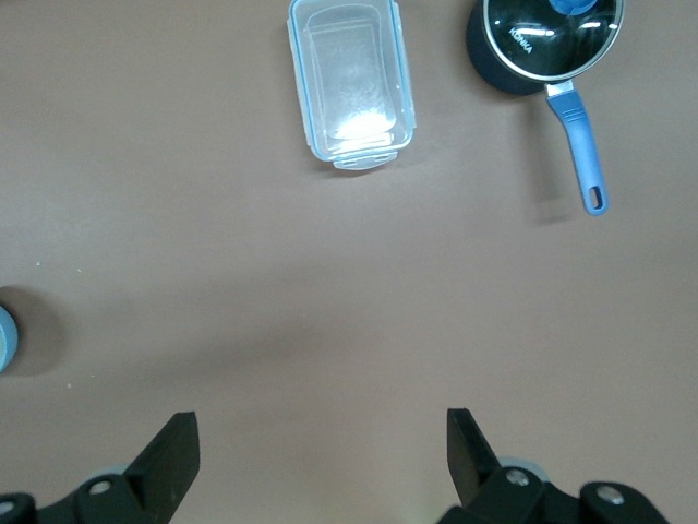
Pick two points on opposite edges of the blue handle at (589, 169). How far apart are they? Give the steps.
Real span ~ 15.7 cm
Opposite edges: (562, 93), (604, 211)
Span in the image = sqrt((604 - 562)**2 + (211 - 93)**2) = 125 px
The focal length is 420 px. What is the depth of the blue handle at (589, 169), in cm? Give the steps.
Distance from the camera = focal length * real span / span in the image = 420 * 15.7 / 125 = 52.8 cm
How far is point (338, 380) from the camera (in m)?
0.64
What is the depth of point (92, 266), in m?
0.61
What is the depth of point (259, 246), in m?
0.61
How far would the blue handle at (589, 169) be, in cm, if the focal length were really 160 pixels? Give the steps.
Distance from the camera = focal length * real span / span in the image = 160 * 15.7 / 125 = 20.1 cm
